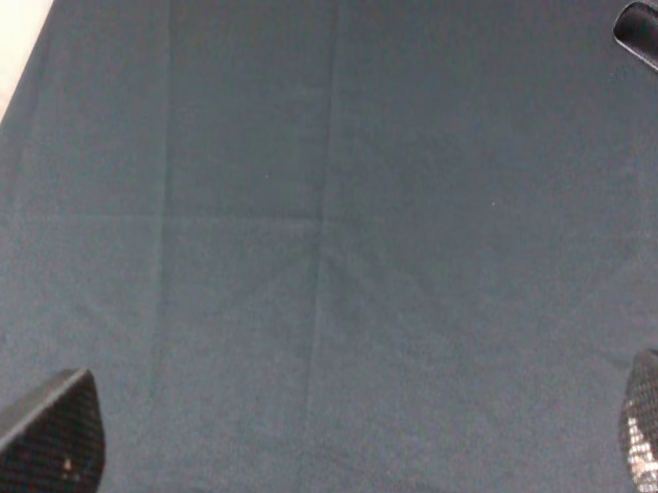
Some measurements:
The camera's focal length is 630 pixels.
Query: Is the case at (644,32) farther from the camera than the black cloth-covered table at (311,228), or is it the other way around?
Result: case
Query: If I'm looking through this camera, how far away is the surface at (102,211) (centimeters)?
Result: 39.5
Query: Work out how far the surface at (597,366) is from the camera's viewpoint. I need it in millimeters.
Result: 350
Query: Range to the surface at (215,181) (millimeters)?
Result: 409
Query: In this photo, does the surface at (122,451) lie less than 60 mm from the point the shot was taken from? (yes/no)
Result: no
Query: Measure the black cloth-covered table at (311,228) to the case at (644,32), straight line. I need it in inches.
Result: 11.1
